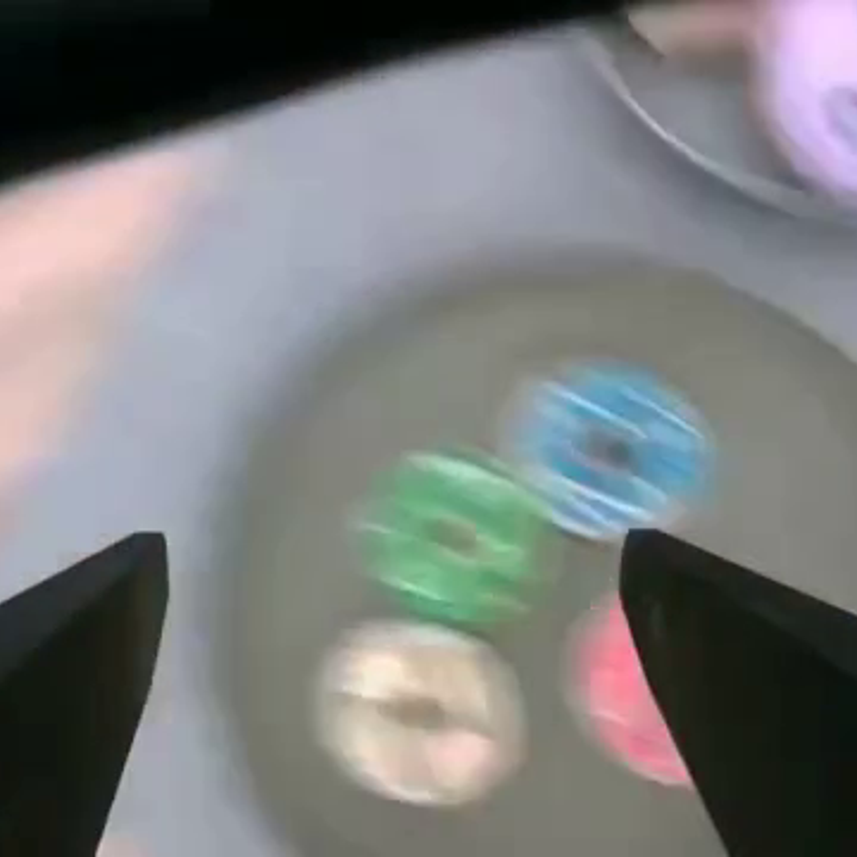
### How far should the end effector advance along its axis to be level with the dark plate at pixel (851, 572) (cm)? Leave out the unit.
8.0

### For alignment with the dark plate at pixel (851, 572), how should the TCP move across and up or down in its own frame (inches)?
5.0 to the right, then 1.9 down

